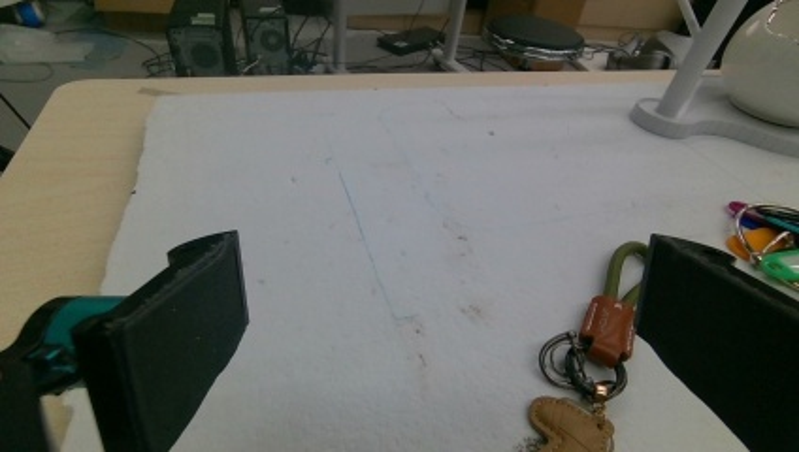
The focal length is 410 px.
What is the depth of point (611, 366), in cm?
19.3
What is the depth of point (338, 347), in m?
0.196
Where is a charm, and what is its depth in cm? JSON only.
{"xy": [575, 428], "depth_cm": 17.2}
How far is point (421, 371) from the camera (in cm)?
19.1
